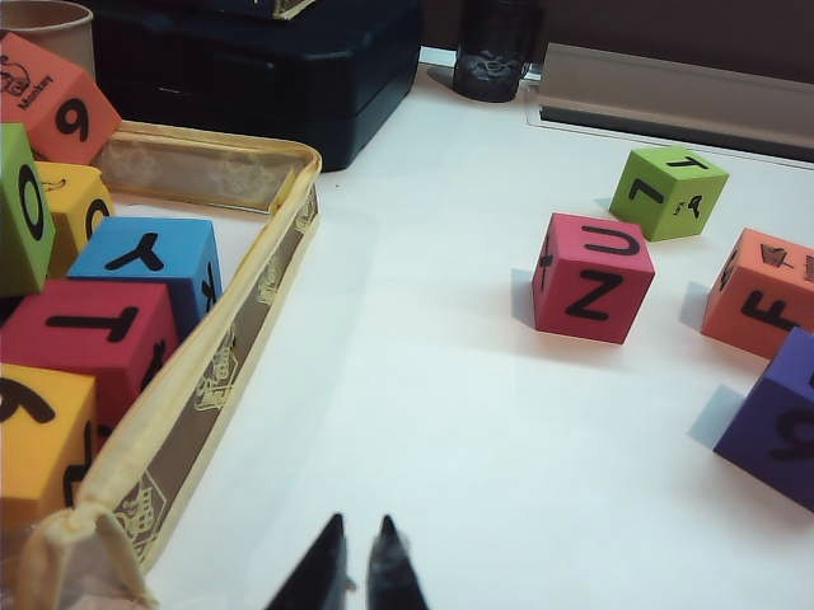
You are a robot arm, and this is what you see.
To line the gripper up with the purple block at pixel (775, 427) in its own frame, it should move 16.1 cm right and 8.6 cm down.
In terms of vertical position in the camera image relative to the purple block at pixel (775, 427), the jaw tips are further down.
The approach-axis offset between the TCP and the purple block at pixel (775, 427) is 12.9 cm.
